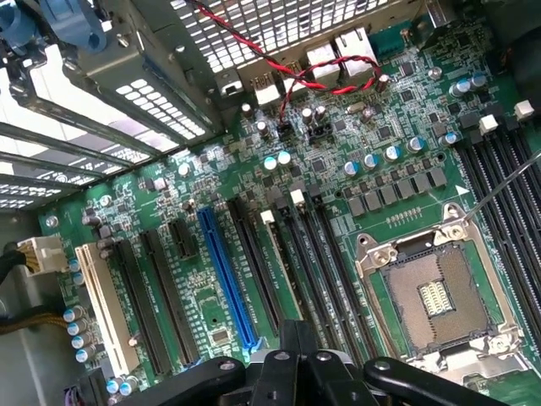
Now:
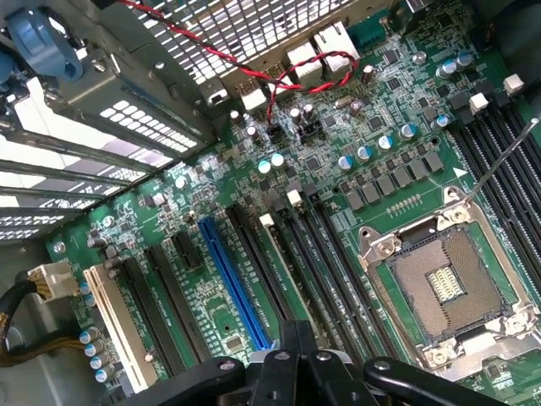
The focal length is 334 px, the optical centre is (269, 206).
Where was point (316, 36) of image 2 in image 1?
[337, 39]
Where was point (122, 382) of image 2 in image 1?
[102, 364]
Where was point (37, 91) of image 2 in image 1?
[55, 59]
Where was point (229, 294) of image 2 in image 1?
[221, 287]
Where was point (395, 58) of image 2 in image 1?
[411, 71]
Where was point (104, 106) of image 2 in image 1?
[122, 82]
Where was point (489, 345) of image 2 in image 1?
[472, 362]
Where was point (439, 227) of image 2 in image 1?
[436, 242]
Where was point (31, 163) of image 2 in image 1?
[36, 132]
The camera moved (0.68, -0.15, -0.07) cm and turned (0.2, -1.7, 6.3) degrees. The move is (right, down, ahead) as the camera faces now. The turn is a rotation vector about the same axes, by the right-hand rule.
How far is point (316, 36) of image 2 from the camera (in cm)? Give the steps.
Match in image 1: (337, 39)
Lens distortion: small
Without the rotation = (337, 39) rotated by (-0.2, 1.7, -6.3) degrees = (328, 32)
Shift in x = 328 - 316 = 12 px
Pixels from centre = 328 - 269 = 59 px
Depth = (focal length * move right - pixels from centre * move ahead) / shift = (334 * 0.68 - 59 * (-0.07)) / 12 = (227.12 - (-4.13)) / 12 = 231.25 / 12 = 19.3 cm
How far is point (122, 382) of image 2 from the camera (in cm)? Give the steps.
Match in image 1: (102, 364)
Lens distortion: small
Without the rotation = (102, 364) rotated by (-0.2, 1.7, -6.3) degrees = (132, 380)
Shift in x = 132 - 122 = 10 px
Pixels from centre = 132 - 269 = -137 px
Depth = (focal length * move right - pixels from centre * move ahead) / shift = (334 * 0.68 - (-137) * (-0.07)) / 10 = (227.12 - 9.59) / 10 = 217.53 / 10 = 21.8 cm
